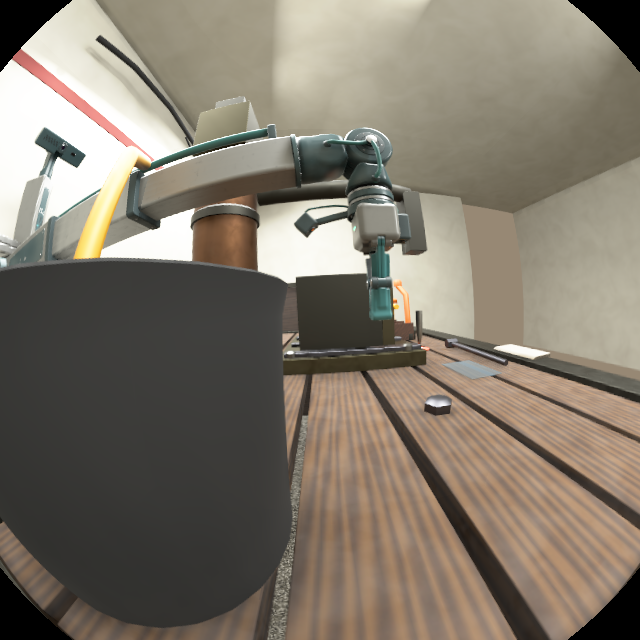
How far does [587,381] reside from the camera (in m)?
0.28

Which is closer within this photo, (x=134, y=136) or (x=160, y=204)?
(x=160, y=204)

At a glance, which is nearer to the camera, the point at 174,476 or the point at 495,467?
the point at 174,476

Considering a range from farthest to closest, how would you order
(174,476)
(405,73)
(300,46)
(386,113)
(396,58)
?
(386,113) > (405,73) > (396,58) > (300,46) > (174,476)

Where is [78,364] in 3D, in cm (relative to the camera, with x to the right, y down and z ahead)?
(-6.4, 1.2, 4.1)

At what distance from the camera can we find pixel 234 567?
74 mm

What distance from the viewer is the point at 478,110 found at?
1424 mm

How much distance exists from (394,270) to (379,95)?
2527 millimetres

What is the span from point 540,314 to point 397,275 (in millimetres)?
3338

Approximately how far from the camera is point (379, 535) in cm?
13.9

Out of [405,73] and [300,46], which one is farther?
[405,73]

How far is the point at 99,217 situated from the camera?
0.12 metres

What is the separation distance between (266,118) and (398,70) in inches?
52.85

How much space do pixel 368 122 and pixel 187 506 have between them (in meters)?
2.91

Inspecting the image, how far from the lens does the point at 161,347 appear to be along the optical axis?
0.203 ft

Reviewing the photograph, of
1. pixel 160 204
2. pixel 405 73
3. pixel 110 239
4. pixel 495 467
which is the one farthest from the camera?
pixel 405 73

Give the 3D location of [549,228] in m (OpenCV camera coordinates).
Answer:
(4.390, -1.750, 2.945)

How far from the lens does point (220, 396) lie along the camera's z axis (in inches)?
3.23

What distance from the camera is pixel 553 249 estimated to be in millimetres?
2957

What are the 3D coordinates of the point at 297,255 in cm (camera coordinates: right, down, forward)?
(-34.0, -97.5, 359.0)

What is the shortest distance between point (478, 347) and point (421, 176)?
340.5 centimetres

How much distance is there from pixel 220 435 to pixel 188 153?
0.40m

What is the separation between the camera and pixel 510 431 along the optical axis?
254 mm
